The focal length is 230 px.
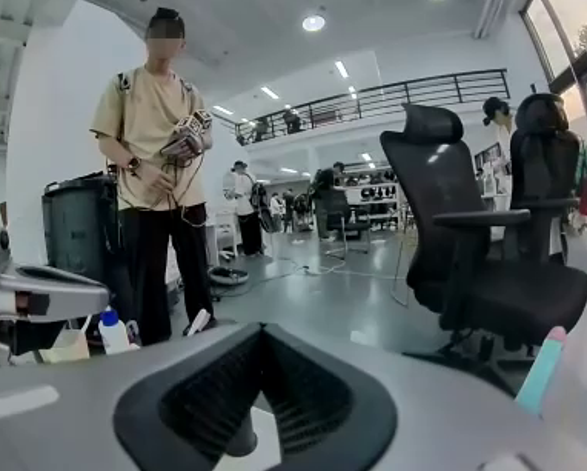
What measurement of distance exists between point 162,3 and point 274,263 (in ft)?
20.299

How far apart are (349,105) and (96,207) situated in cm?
620.7

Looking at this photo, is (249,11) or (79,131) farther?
(249,11)

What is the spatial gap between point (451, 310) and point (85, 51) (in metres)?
3.600

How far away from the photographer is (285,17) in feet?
14.065

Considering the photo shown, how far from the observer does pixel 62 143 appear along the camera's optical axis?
4.745 feet

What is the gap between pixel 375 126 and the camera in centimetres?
498.1

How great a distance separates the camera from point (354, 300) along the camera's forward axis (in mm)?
1796

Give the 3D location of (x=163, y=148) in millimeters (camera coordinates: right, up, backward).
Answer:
(-552, 367, -848)

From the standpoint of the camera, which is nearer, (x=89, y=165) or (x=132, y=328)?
(x=132, y=328)

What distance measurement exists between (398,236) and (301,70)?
5.115 meters

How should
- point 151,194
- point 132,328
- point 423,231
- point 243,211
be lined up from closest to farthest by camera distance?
point 423,231, point 151,194, point 132,328, point 243,211

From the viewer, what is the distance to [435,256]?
740 mm

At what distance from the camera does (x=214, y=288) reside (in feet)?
7.103

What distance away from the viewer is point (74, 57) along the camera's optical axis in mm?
1364

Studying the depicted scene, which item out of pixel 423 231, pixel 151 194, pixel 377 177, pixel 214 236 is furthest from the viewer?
pixel 377 177

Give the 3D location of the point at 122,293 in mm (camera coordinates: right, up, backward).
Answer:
(-1012, -372, -1161)

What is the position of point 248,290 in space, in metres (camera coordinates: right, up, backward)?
(-0.421, -0.523, -2.150)

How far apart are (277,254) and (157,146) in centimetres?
292.9

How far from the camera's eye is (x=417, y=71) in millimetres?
4583

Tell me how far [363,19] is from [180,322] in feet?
23.107

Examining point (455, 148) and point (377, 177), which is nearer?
point (455, 148)

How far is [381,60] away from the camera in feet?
16.580
